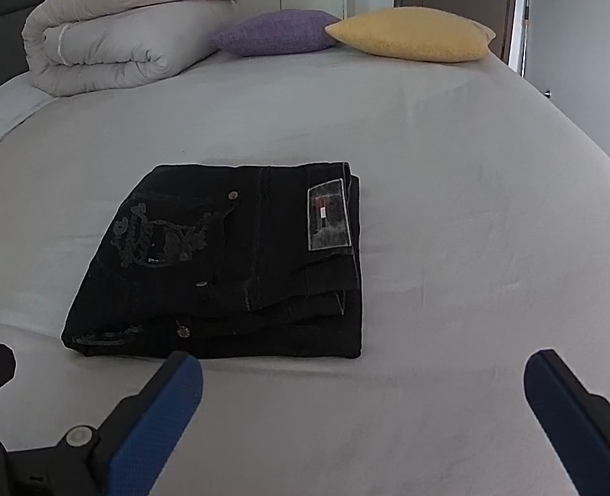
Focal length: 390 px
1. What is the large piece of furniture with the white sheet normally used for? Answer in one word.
Sleeping
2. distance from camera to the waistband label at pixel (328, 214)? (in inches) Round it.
Approximately 14 inches.
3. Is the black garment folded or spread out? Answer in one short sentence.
The black garment is folded.
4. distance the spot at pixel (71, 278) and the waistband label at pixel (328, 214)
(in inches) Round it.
Approximately 11 inches.
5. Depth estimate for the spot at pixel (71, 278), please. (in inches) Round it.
Approximately 15 inches.
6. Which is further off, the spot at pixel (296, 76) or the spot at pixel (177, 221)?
The spot at pixel (296, 76).
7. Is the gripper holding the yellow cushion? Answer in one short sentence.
No, the gripper isn't holding the yellow cushion.
